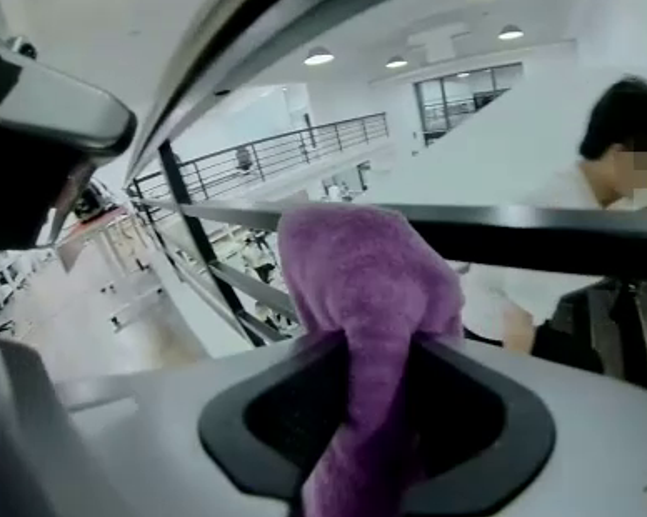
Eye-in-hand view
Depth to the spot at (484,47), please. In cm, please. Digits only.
405.1

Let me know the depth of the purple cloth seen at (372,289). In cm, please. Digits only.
9.5

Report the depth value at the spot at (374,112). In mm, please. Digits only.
7225

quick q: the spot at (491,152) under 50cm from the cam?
no

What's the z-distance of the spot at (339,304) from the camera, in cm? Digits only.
10.1

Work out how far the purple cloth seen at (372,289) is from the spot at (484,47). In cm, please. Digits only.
766.8

